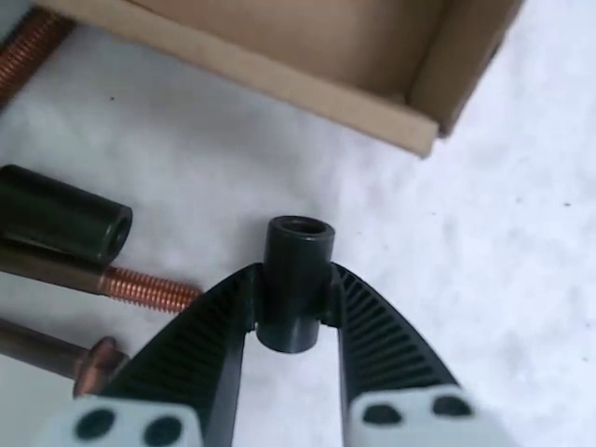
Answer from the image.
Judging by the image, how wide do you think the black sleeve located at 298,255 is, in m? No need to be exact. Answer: roughly 0.02 metres
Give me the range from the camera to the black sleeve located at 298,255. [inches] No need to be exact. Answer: roughly 4 inches
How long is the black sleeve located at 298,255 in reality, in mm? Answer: roughly 39 millimetres
